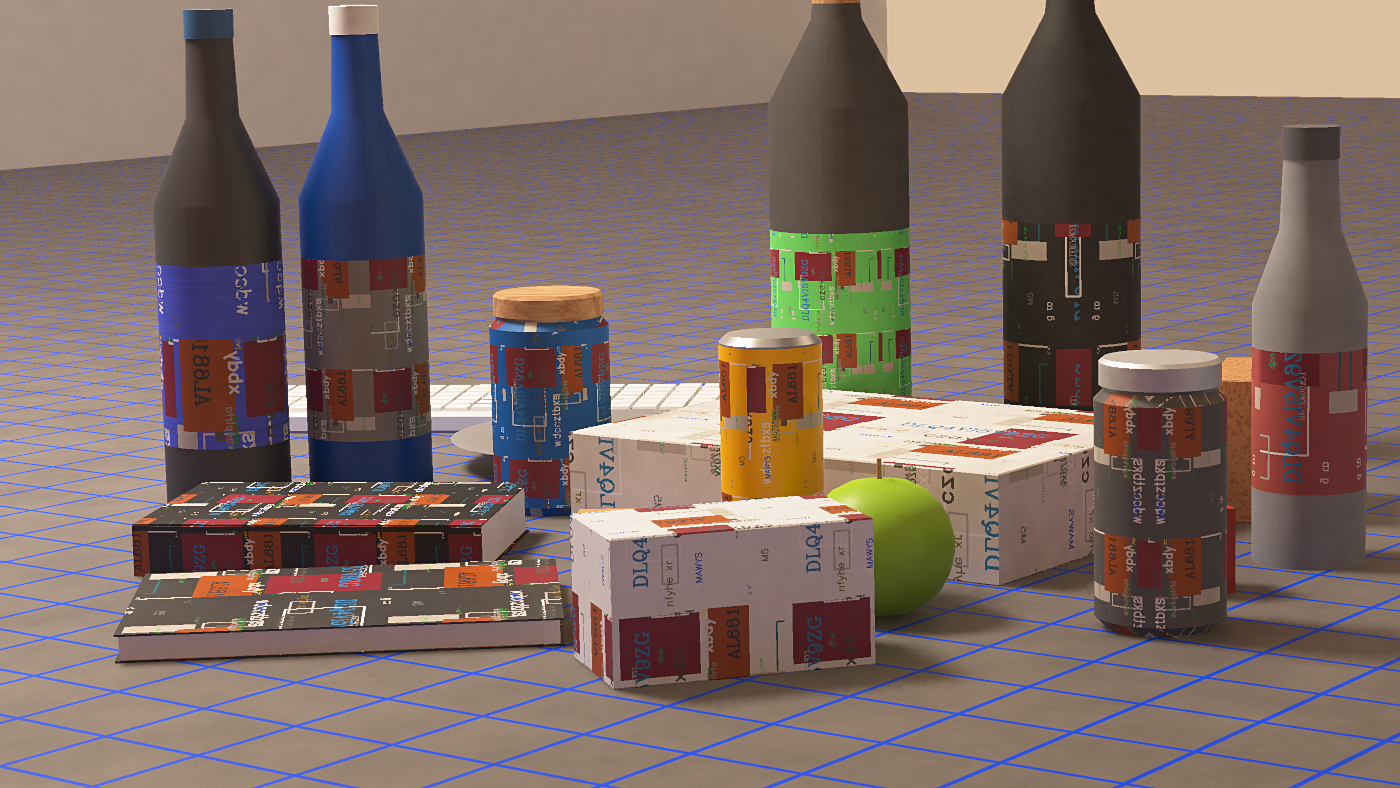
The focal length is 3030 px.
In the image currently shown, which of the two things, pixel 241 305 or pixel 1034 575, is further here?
pixel 241 305

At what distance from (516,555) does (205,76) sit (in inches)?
14.28

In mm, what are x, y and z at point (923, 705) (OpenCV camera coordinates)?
(98, 136, 1325)

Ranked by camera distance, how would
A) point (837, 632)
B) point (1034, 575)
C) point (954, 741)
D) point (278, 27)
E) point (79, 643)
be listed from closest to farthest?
point (954, 741)
point (837, 632)
point (79, 643)
point (1034, 575)
point (278, 27)

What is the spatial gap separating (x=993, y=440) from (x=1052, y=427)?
5.5cm

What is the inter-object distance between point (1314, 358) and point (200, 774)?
645 millimetres

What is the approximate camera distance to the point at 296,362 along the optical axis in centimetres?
250.9

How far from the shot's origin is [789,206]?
6.151ft

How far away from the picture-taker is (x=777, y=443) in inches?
60.48

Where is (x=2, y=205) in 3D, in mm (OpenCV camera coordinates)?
(-978, -264, 4248)

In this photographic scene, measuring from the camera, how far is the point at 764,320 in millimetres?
2722

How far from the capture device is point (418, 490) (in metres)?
1.725

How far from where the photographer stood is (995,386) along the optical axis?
7.484 feet

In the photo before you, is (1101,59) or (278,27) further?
(278,27)

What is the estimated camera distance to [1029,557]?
1589 mm

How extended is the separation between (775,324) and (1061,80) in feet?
0.769

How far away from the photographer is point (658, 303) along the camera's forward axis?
2874mm

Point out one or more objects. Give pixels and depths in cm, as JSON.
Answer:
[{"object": "box", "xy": [722, 590], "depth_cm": 137.4}, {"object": "bottle", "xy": [1309, 373], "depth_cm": 157.5}]
